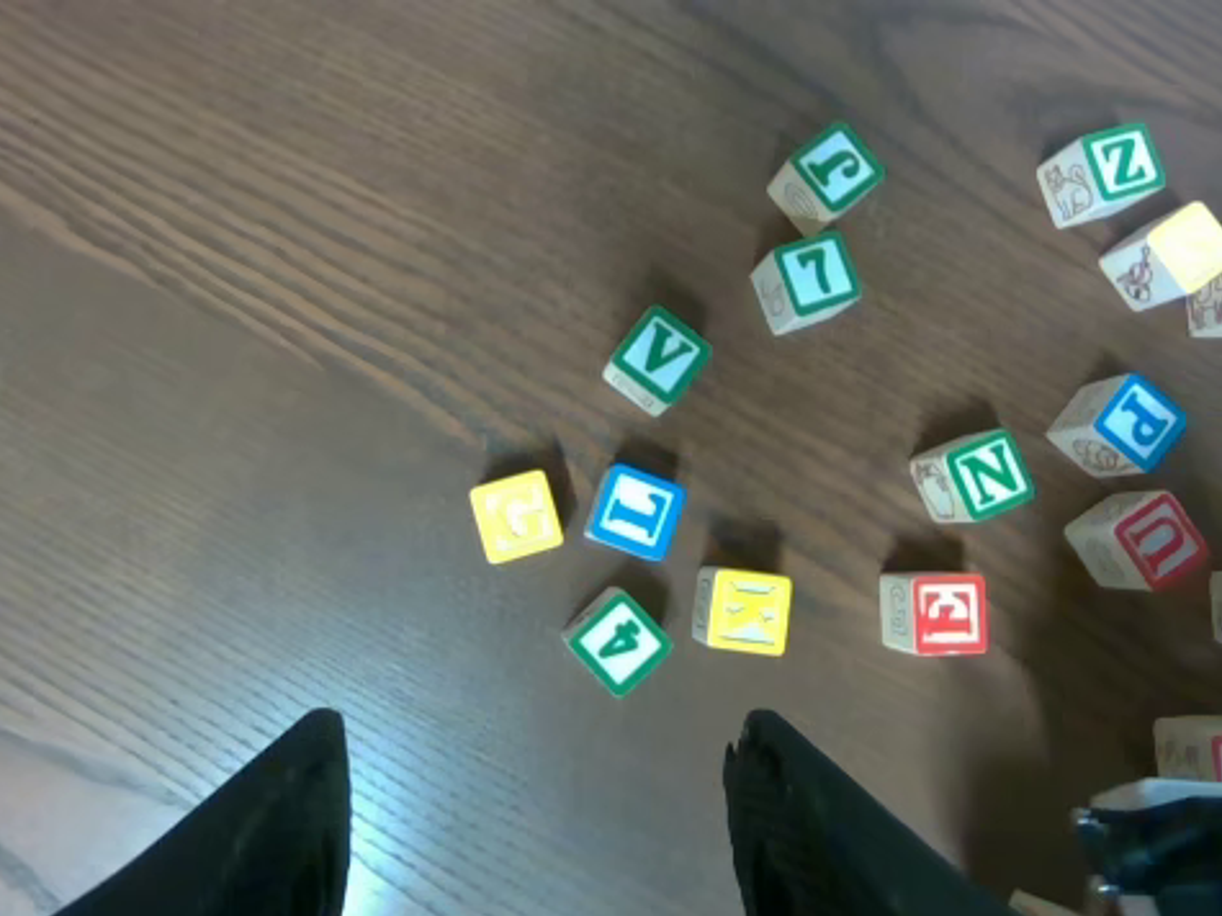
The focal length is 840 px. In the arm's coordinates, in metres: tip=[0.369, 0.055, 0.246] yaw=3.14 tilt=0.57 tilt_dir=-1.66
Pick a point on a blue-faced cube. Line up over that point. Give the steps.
Blue-faced cube: at (639, 500)
Where the gripper would land: (496, 616)
Gap right in the picture ≈ 0.054 m
Gap up in the picture ≈ 0.047 m
Picture right, in the arm's axes = (cos(yaw), sin(yaw)) = (cos(3.14), sin(3.14)) = (-1.000, 0.002)
Picture up, in the arm's axes = (-sin(yaw), cos(yaw)) = (-0.002, -1.000)
Move = gap right × picture right + gap up × picture up = 0.054 × (-1.000, 0.002) + 0.047 × (-0.002, -1.000) = (-0.054, -0.047) m
Goal = tip + move = (0.369, 0.055) + (-0.054, -0.047) = (0.315, 0.008) m
Length of the move = √((-0.054)² + (-0.047)²) = 0.072 m
Lined up before moving (within 0.02 m)? 0.072 ≥ 0.02, so no
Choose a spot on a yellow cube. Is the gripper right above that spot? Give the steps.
Yellow cube: at (518, 526)
Where the gripper would land: (496, 616)
Gap right in the picture ≈ 0.008 m
Gap up in the picture ≈ 0.036 m
Picture right, in the arm's axes = (cos(yaw), sin(yaw)) = (cos(3.14), sin(3.14)) = (-1.000, 0.002)
Picture up, in the arm's axes = (-sin(yaw), cos(yaw)) = (-0.002, -1.000)
Move = gap right × picture right + gap up × picture up = 0.008 × (-1.000, 0.002) + 0.036 × (-0.002, -1.000) = (-0.008, -0.036) m
Goal = tip + move = (0.369, 0.055) + (-0.008, -0.036) = (0.361, 0.019) m
Length of the move = √((-0.008)² + (-0.036)²) = 0.037 m
Lined up (within 0.02 m)? 0.037 ≥ 0.02, so no
